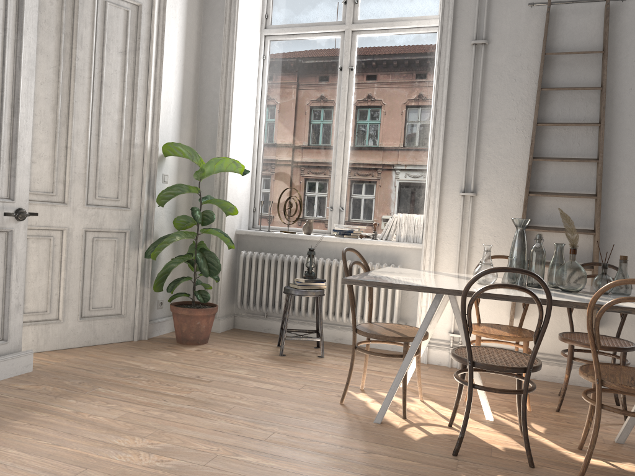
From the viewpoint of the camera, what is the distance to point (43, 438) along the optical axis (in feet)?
8.17

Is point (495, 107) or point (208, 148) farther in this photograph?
point (208, 148)

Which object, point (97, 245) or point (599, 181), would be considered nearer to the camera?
point (599, 181)

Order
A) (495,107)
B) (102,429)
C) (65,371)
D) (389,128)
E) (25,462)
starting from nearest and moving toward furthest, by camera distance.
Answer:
(25,462), (102,429), (65,371), (495,107), (389,128)

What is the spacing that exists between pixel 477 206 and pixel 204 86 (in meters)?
2.67

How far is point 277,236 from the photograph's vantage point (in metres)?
5.03

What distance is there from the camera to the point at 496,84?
4.19 metres

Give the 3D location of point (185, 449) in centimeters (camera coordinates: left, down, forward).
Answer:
(60, 93, 247)

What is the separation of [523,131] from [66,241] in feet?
11.4

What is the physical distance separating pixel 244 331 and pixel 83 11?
9.62ft

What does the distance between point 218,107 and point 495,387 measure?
10.8 ft

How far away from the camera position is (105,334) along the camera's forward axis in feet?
14.0

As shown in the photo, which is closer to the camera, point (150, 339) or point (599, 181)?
point (599, 181)

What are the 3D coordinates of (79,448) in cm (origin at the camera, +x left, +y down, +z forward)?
(105, 90, 241)

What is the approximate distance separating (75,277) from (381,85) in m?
3.06

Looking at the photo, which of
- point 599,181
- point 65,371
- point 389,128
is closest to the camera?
point 65,371

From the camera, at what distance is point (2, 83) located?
10.5ft

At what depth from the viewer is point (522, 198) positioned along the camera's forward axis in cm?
414

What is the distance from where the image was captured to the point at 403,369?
2.92 m

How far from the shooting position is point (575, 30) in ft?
13.1

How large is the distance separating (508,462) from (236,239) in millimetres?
3286

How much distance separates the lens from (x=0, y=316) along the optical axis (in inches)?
130

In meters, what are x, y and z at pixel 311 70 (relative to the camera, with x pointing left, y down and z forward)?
(0.06, -1.63, 5.23)
